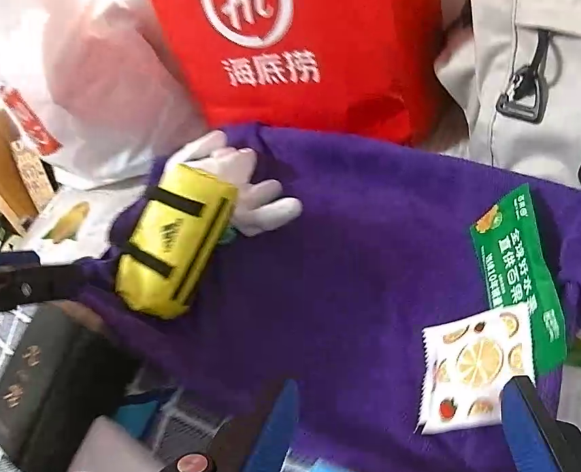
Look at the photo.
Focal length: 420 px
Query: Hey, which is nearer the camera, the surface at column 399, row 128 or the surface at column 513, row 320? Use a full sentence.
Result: In the comparison between the surface at column 399, row 128 and the surface at column 513, row 320, the closer to the camera is the surface at column 513, row 320.
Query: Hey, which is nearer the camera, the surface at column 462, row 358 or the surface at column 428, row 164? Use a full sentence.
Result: In the comparison between the surface at column 462, row 358 and the surface at column 428, row 164, the closer to the camera is the surface at column 462, row 358.
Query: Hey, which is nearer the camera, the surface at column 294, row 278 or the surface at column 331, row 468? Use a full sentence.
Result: In the comparison between the surface at column 294, row 278 and the surface at column 331, row 468, the closer to the camera is the surface at column 331, row 468.
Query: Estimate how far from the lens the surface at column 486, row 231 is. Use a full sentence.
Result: The camera is separated from the surface at column 486, row 231 by 247 mm.
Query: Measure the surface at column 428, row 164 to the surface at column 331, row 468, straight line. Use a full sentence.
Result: The surface at column 331, row 468 lies at a distance from the surface at column 428, row 164 of about 213 mm.
